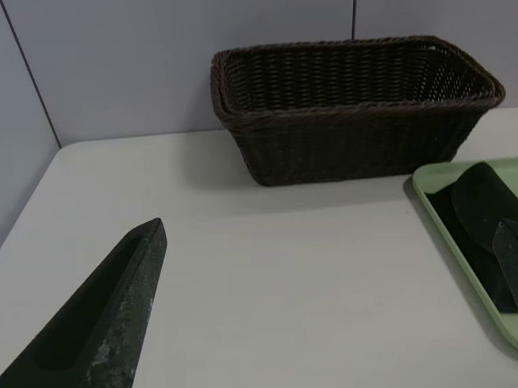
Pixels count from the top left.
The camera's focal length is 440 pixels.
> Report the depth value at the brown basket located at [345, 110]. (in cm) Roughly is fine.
41
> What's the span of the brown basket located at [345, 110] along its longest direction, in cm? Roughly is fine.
28
